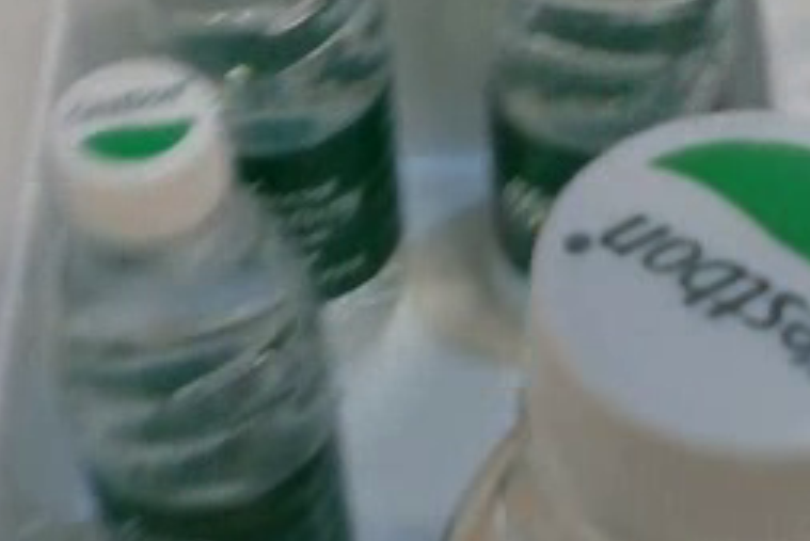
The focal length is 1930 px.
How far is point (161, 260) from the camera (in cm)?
36.7
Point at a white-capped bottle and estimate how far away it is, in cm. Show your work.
Position in the image: (193, 379)
Opposite edges: (54, 326), (312, 297)
Span in the image = sqrt((312 - 54)^2 + (326 - 297)^2) = 260 px
Physical span ≈ 5.3 cm
Depth = focal length * physical span / span in the image = 1930 * 5.3 / 260 = 39.3 cm
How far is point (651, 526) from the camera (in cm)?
14.2
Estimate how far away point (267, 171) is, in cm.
48.1
